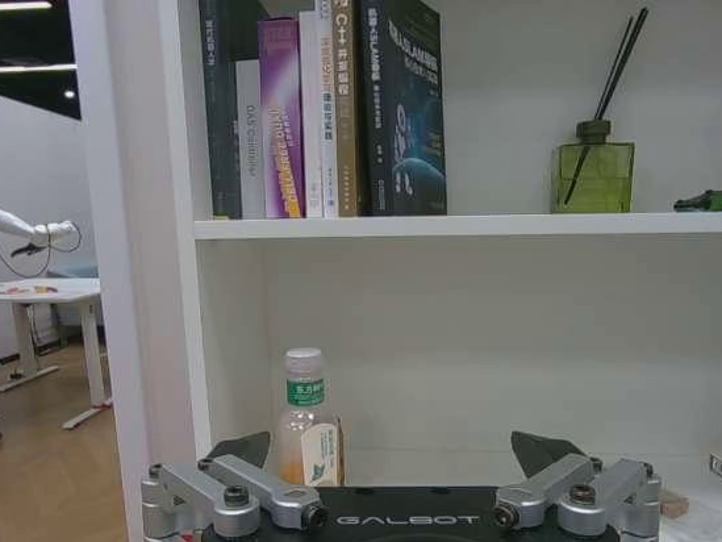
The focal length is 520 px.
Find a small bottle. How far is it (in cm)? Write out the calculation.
Location: (601, 187)
Edges: (554, 166), (633, 166)
Size in pixels = 633 − 554 = 79 px
Real size ≈ 9.5 cm
Distance from the camera = focal length × real size / size in pixels = 520 × 9.5 / 79 = 62.5 cm
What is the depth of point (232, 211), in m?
0.568
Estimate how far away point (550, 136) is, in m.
0.681
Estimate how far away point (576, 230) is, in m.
0.468
